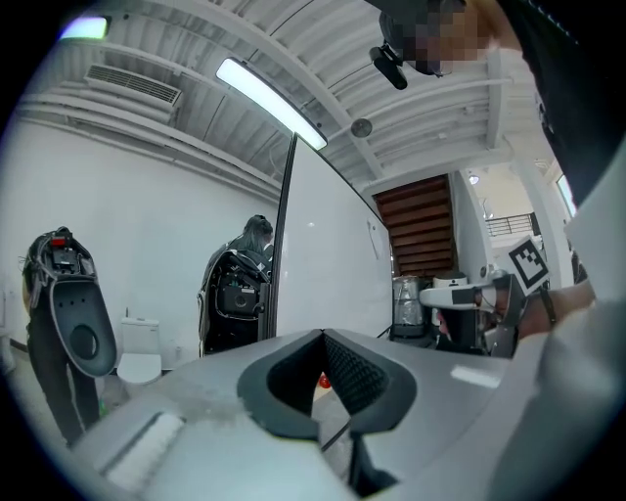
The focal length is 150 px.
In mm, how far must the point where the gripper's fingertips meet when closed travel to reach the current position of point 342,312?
530

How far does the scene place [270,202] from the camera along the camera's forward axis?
2.63 meters

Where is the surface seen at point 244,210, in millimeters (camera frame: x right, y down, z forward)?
(-1182, -670, 2217)

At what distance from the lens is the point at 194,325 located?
4.657ft

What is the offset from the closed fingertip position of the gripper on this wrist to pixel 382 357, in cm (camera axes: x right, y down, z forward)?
(2.4, -0.2, -5.0)

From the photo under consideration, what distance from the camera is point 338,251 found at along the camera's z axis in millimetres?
622

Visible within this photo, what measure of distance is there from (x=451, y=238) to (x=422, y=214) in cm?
98.2

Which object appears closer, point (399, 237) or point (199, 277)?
point (199, 277)

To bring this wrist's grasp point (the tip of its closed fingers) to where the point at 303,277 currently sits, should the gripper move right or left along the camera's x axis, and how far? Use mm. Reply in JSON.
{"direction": "left", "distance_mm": 48}

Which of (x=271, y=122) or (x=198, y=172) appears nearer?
(x=271, y=122)

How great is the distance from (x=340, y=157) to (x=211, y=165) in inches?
74.79

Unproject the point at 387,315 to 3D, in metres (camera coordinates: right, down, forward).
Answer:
(0.596, 0.535, 1.115)

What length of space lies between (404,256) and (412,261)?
22.4 centimetres

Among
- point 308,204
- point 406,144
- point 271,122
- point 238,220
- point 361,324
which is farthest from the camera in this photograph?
point 238,220

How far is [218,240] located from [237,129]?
155.2cm

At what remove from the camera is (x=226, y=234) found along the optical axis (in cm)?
197.0

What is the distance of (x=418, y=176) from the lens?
178.5cm

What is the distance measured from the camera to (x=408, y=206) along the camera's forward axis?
2398 mm

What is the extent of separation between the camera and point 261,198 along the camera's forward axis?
2.49m

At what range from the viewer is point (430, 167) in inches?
62.85

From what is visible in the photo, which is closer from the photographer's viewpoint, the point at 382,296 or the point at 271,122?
the point at 382,296

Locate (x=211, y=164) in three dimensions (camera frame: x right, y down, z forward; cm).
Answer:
(-139.4, -116.0, 155.3)

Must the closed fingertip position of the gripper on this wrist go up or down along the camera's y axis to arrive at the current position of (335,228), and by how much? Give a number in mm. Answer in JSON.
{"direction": "up", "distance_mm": 155}

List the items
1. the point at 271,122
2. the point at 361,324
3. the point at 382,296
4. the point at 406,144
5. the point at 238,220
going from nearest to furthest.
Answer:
the point at 361,324 → the point at 382,296 → the point at 271,122 → the point at 406,144 → the point at 238,220

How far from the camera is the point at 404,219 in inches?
103.05

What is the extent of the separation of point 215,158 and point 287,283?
2.13m

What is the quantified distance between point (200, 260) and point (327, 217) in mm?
1907
